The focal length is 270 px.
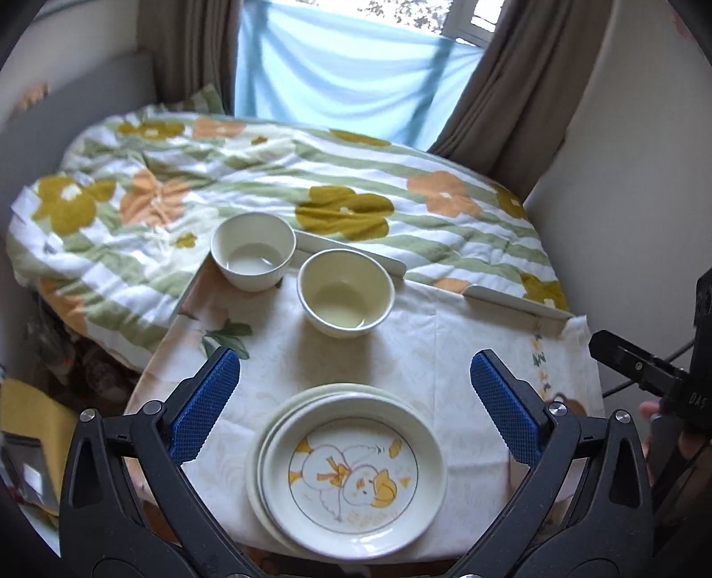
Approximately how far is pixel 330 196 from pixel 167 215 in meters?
0.488

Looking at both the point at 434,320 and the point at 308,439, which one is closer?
the point at 308,439

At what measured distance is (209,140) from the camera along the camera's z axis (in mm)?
840

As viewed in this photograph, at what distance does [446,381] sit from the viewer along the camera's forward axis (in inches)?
12.90

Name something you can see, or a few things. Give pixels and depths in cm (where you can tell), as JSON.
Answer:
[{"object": "cream floral cloth", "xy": [445, 356], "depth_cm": 35.2}, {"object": "flowered green-striped quilt", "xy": [267, 178], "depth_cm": 80.1}, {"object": "wall", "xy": [623, 156]}]

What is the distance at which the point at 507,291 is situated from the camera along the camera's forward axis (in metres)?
0.735

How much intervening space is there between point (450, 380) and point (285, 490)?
24.3cm

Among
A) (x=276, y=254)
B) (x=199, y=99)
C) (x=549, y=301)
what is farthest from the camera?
(x=199, y=99)

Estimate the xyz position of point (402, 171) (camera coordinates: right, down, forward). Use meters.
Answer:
(0.177, -0.383, 0.983)

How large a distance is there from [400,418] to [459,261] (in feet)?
2.029

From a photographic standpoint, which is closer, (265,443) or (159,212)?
(265,443)

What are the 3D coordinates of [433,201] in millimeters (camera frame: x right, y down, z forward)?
(273, -252, 924)

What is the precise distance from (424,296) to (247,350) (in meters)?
0.260

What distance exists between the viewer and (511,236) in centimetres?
93.6

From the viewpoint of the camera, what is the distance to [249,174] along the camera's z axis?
796 mm

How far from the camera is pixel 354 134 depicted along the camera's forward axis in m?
1.073

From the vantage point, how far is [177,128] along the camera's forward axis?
0.821 meters

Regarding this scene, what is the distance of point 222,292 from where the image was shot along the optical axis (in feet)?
1.092
